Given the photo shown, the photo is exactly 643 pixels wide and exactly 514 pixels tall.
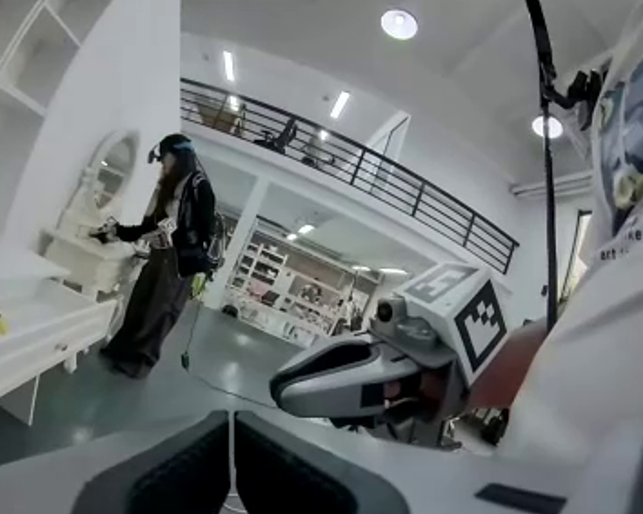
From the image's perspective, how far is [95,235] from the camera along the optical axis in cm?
123.4

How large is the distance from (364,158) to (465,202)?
2.379m

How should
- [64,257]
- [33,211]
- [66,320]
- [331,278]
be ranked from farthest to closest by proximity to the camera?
[331,278]
[64,257]
[33,211]
[66,320]

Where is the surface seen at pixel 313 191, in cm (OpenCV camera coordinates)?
(-11.1, -106.5, 448.8)

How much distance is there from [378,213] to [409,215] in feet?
1.754

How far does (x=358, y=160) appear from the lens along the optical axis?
15.728 feet

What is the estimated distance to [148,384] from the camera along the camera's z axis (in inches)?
57.29

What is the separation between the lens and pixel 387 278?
6810 millimetres

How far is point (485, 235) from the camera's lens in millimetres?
5263

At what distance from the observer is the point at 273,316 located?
5.089 m

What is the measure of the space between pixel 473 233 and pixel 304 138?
3529 millimetres

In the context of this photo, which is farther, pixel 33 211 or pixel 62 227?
pixel 62 227

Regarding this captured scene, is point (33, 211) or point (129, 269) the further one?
point (129, 269)

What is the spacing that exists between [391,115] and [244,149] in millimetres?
3168

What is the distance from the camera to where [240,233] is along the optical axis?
428.0 centimetres

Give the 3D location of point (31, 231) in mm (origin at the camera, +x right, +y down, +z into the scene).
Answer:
(-1483, -172, 913)

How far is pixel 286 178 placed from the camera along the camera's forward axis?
14.418ft

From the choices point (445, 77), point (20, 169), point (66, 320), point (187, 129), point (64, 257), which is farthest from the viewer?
point (445, 77)

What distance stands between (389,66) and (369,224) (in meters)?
2.909

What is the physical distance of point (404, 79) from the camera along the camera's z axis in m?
4.737

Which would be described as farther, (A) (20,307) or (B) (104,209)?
(B) (104,209)

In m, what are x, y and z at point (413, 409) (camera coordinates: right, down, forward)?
(0.091, 0.137, 0.238)

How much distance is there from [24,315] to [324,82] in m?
5.836
